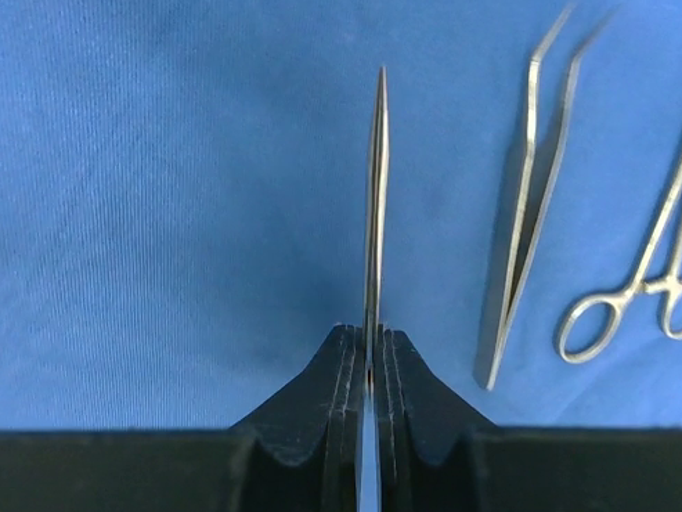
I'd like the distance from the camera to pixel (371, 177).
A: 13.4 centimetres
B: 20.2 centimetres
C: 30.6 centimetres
A: 13.4 centimetres

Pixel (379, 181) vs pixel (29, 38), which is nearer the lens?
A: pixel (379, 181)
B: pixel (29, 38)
B: pixel (29, 38)

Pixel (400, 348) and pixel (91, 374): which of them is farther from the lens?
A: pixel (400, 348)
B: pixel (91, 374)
B: pixel (91, 374)

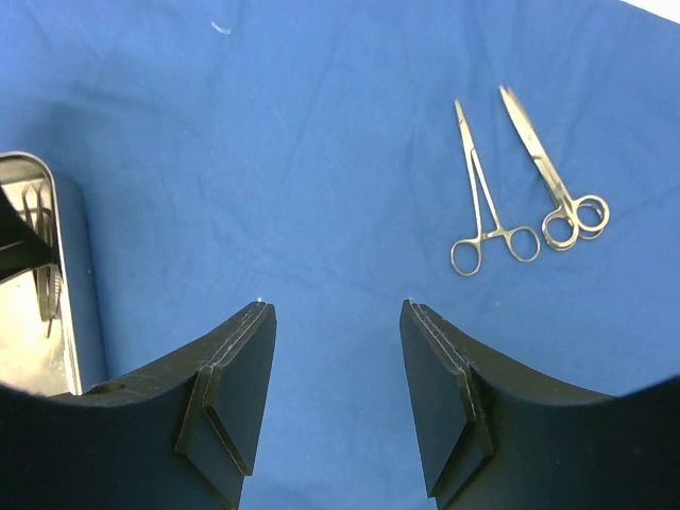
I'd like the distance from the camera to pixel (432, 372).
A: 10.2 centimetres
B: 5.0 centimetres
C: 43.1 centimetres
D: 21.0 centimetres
A: 10.2 centimetres

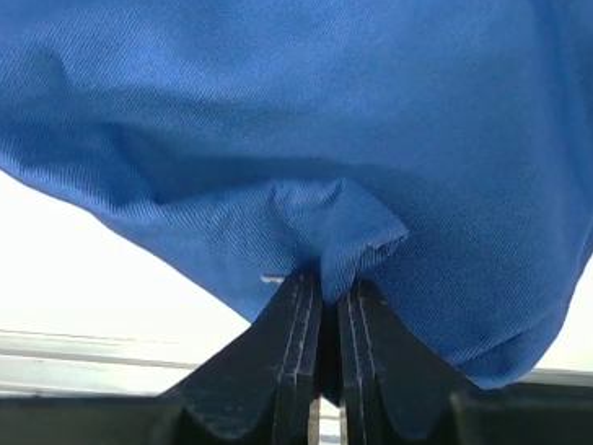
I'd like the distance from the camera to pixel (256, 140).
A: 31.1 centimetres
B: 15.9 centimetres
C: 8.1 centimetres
B: 15.9 centimetres

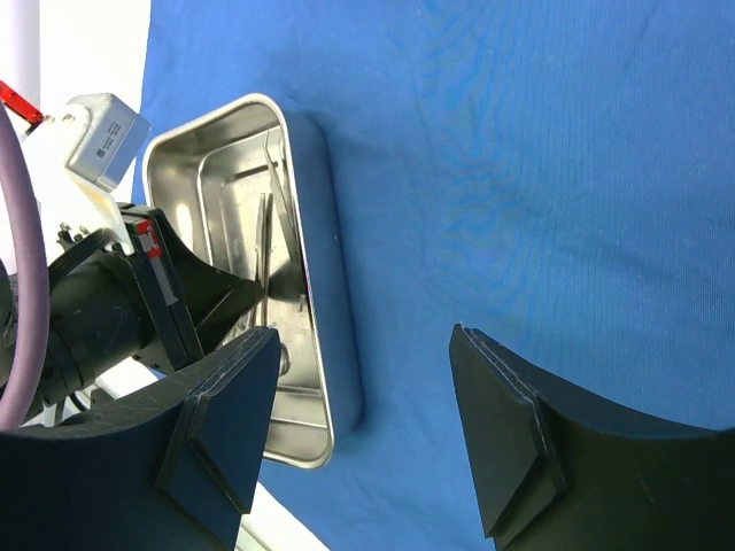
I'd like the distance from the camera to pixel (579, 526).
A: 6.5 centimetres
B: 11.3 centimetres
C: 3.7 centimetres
A: 6.5 centimetres

